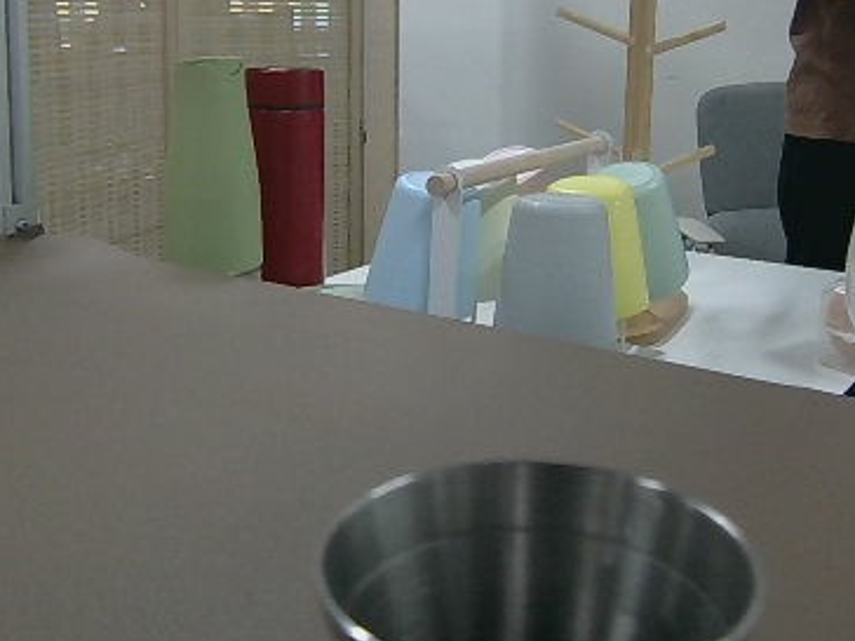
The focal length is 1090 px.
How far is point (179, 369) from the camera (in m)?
0.52
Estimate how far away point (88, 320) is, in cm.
59.0
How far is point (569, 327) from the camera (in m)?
0.64
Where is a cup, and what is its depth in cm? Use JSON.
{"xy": [496, 592], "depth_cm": 23.1}
